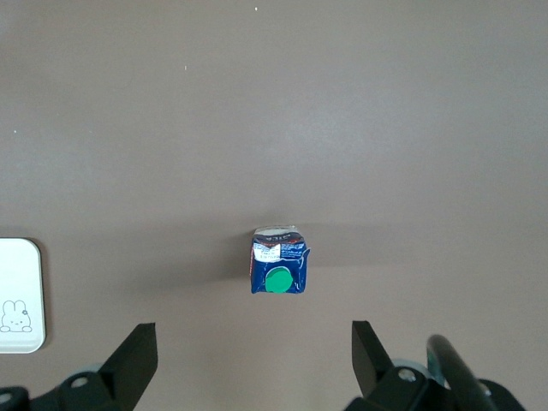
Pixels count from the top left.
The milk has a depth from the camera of 40.4 centimeters.
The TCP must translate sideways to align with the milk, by 1.7 centimeters right.
